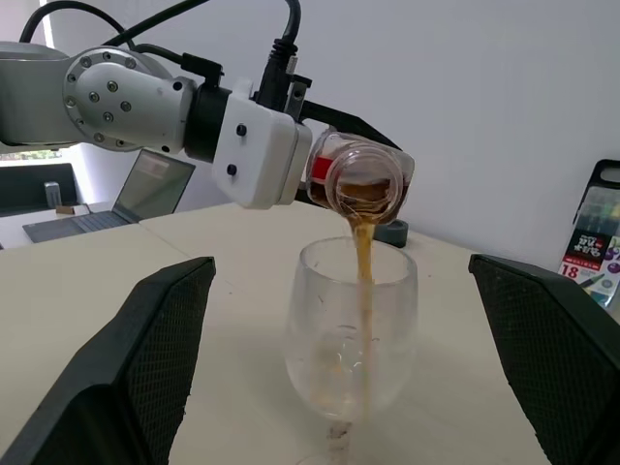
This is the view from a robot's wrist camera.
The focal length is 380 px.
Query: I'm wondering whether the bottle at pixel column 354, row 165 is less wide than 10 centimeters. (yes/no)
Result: Yes
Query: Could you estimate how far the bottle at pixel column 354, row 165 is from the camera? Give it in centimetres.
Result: 17.3 centimeters
